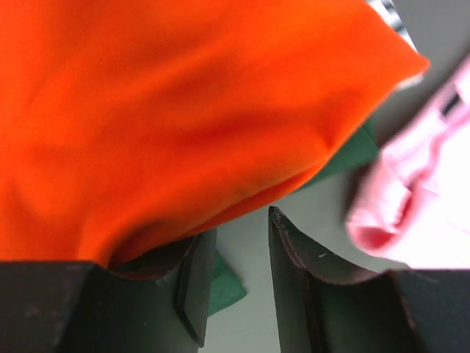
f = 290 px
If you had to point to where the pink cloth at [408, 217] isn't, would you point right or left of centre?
Left
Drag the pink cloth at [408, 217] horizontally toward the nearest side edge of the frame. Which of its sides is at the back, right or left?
Left
